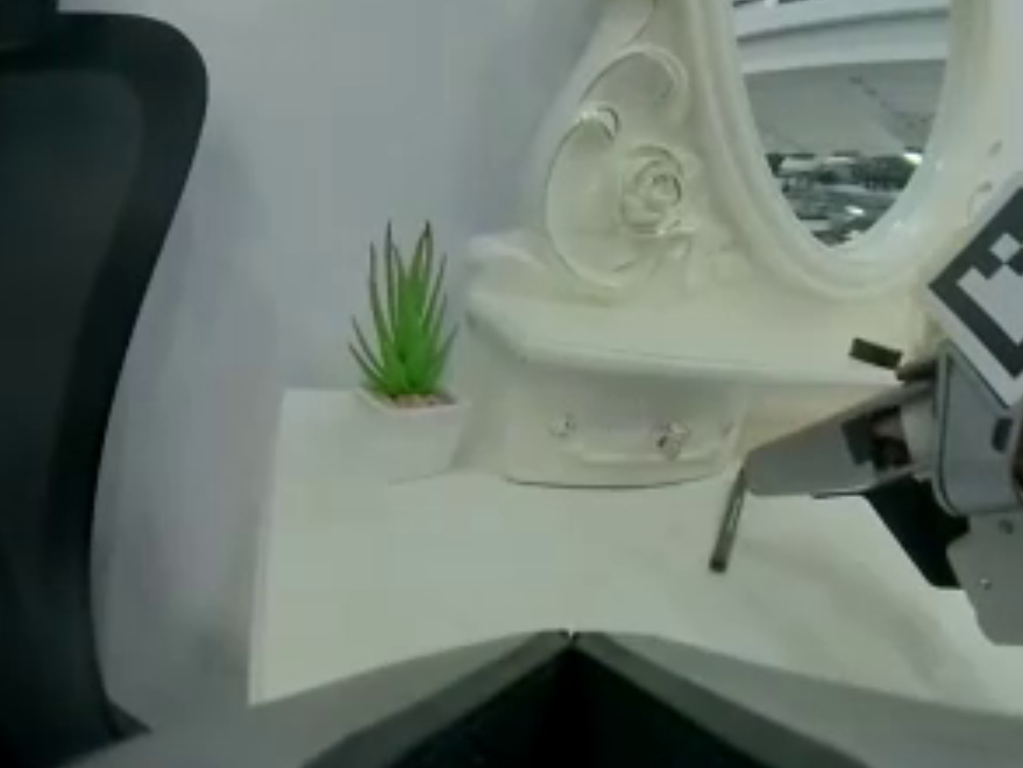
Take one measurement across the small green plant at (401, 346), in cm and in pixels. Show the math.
True span ≈ 7.9 cm
Opposite edges: (401, 256), (401, 403)
Apparent span = 403 − 256 = 147 px
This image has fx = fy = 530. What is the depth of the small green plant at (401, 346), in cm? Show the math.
Depth = focal length × true span / apparent span = 530 × 7.9 / 147 = 28.5 cm
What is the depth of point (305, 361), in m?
0.41
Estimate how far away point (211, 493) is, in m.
0.41
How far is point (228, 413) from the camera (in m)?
0.40
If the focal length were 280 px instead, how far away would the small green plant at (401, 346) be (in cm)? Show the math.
Depth = focal length × true span / apparent span = 280 × 7.9 / 147 = 15.0 cm
